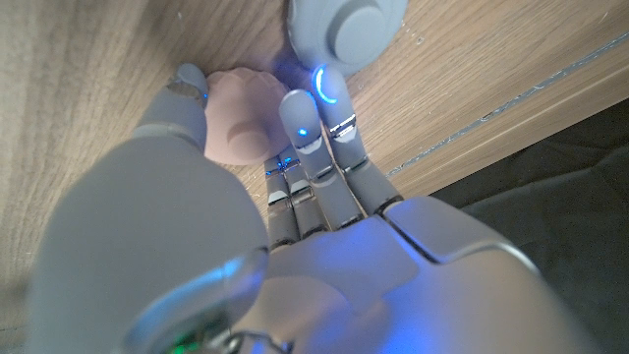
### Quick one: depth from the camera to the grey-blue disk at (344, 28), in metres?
0.098 m.

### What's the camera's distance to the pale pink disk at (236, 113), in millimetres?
129 mm.

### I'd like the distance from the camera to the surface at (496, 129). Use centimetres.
31.3 cm.

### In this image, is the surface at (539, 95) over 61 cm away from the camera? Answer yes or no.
No.

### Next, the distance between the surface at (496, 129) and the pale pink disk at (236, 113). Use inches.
14.2 in.

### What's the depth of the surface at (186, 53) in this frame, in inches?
4.4 in.

